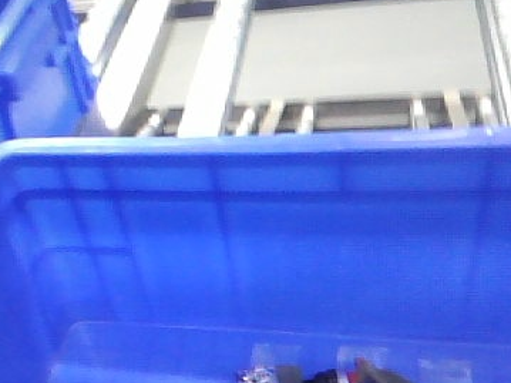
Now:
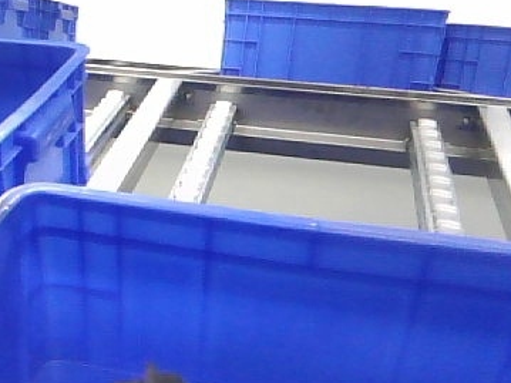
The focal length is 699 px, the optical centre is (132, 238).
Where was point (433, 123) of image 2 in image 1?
out of view
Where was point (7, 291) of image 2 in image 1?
[0, 273]
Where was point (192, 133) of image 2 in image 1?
[211, 2]
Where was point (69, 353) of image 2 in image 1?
[92, 313]
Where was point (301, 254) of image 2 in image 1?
[329, 179]
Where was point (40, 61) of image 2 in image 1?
out of view
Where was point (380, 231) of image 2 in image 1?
[426, 136]
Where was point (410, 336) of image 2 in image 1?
[480, 251]
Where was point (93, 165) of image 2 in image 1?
[104, 71]
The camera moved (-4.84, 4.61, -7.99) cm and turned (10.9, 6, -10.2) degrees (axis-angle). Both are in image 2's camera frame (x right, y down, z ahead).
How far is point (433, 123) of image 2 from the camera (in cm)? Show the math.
Same point in image 1: out of view, so can't triangulate
Depth by eye ≈ 104.7 cm
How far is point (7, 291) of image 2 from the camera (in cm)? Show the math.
Same point in image 1: (0, 273)
Lens distortion: small
Without the rotation = (0, 273) rotated by (-10.9, -6, 10.2) degrees = (-98, 379)
Parallax in x = -98 - 7 = -105 px
Pixels from centre = -98 - 132 = -230 px
Depth = (focal length × move right - pixels from centre × move ahead) / parallax = (699 × (-4.84) - (-230) × (-7.99)) / (-105) = (-3383.16 - 1837.7) / (-105) = -5220.86 / (-105) = 49.7 cm
